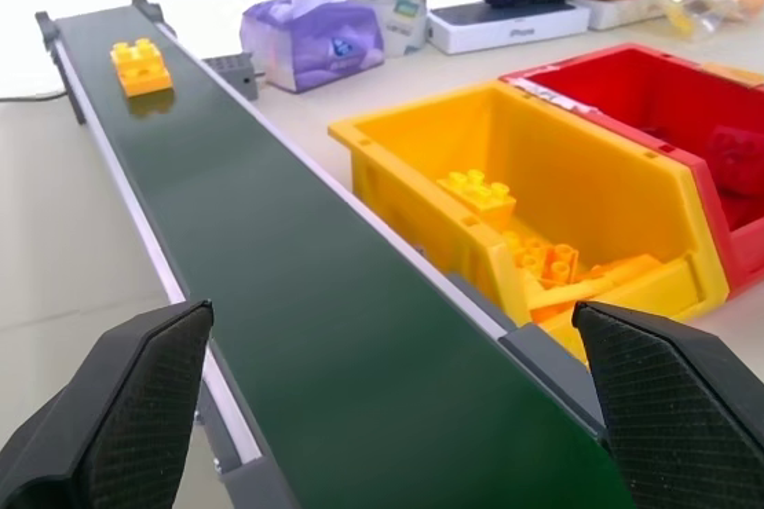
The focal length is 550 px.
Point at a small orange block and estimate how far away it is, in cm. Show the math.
Location: (141, 68)
Edge pixels: (119, 75), (162, 58)
Apparent size = √((162 - 119)² + (75 - 58)²) = 46 px
Real size ≈ 3.2 cm
Distance from the camera = focal length · real size / apparent size = 550 · 3.2 / 46 = 38.3 cm
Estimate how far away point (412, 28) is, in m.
0.60
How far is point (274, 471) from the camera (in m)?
0.14
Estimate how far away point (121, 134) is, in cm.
32.1
